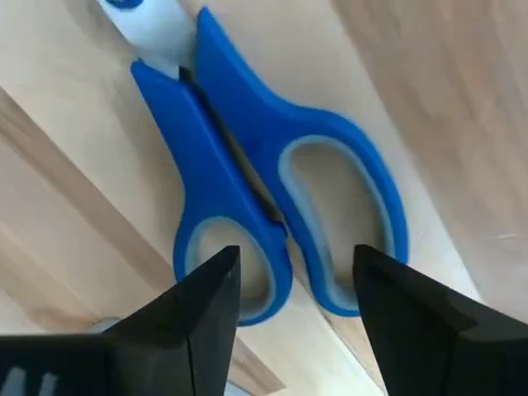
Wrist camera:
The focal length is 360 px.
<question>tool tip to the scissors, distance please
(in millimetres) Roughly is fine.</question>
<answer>52 mm</answer>
